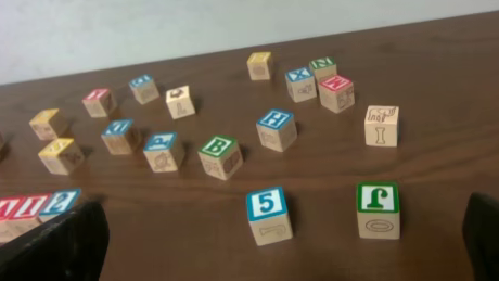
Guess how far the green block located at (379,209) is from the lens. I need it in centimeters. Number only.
25.3
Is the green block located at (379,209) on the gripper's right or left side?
right
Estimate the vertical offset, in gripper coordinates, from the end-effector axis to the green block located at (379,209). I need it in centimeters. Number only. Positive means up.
-10.4
